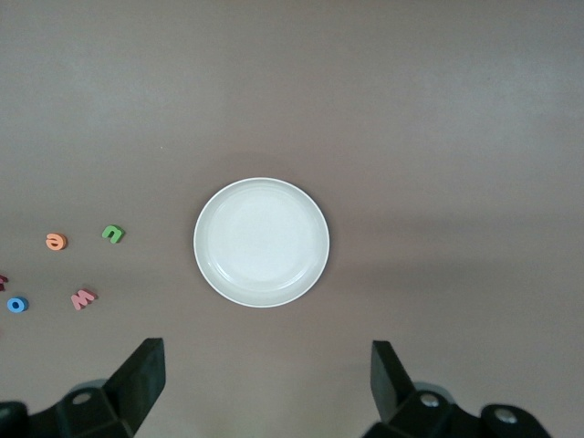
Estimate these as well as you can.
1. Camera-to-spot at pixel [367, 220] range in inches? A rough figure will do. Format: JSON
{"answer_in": 21}
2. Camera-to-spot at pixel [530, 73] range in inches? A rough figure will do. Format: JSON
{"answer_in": 20}
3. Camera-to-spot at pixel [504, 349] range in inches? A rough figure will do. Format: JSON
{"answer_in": 23}
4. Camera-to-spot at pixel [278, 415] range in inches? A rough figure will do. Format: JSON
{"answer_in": 24}
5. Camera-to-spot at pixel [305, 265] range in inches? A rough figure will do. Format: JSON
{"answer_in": 21}
